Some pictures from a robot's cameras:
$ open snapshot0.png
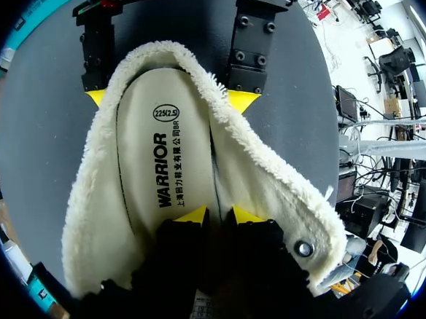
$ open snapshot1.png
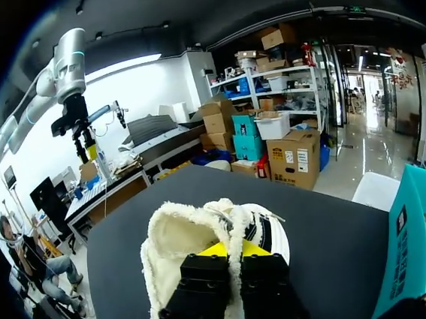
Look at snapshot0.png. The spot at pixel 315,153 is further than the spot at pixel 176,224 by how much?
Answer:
about 6.4 centimetres
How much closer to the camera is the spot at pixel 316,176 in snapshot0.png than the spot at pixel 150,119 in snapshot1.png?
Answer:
271.5 centimetres
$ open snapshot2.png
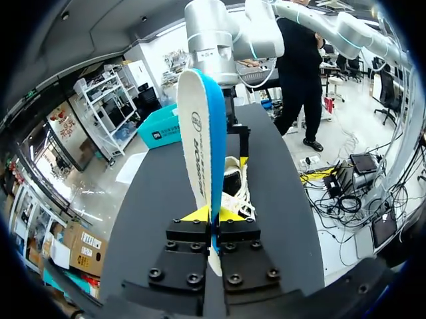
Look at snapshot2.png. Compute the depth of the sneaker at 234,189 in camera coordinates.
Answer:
about 30.3 centimetres
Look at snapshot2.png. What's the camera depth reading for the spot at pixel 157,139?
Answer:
about 72.0 centimetres
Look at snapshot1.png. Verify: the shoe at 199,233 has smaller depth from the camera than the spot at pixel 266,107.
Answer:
yes
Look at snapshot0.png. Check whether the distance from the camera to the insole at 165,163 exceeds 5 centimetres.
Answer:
yes
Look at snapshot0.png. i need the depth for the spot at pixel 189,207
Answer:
about 10.0 centimetres
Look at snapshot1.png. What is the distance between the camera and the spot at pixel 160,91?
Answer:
about 311.7 centimetres
